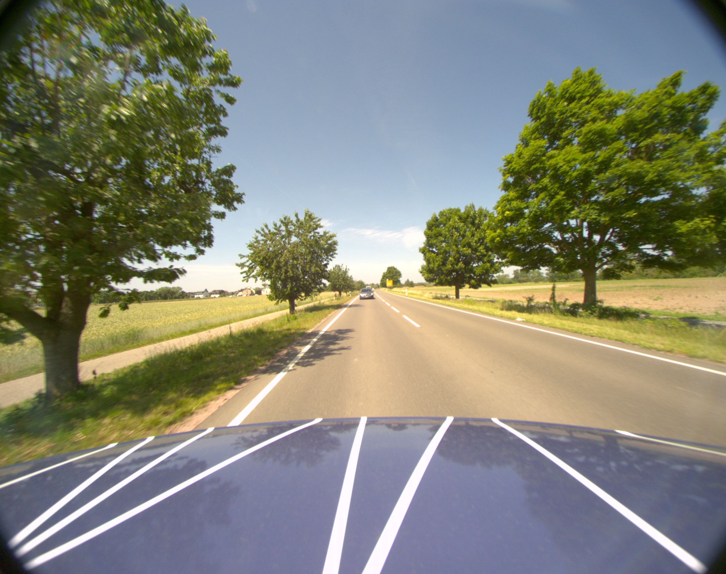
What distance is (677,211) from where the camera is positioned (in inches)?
362

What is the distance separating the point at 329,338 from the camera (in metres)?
8.42

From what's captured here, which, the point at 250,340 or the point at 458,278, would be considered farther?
the point at 458,278

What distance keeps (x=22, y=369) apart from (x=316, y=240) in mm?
14032

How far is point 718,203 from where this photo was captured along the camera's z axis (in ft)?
26.1

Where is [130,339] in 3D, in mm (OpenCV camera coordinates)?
(-12107, 2584, 13183)

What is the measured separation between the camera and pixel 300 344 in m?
7.92

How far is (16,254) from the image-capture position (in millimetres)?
3698

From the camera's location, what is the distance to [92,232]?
13.8ft

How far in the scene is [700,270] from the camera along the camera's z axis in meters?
8.89

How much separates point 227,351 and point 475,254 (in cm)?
2567

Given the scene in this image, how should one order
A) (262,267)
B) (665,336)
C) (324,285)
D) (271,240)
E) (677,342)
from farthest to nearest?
1. (324,285)
2. (271,240)
3. (262,267)
4. (665,336)
5. (677,342)

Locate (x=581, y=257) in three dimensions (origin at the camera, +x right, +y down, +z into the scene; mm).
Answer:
(8450, -1237, 9921)

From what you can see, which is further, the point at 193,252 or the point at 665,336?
the point at 665,336

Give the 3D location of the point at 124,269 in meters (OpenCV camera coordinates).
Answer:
(-4.20, -0.35, 4.47)

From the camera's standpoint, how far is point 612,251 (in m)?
9.08

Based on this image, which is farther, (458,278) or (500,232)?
(458,278)

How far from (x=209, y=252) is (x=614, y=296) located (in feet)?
125

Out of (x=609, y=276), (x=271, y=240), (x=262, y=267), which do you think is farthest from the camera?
(x=271, y=240)

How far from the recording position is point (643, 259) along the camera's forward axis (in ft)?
34.4

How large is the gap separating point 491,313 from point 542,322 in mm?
3721

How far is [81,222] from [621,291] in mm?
50758

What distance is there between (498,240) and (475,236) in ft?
39.1
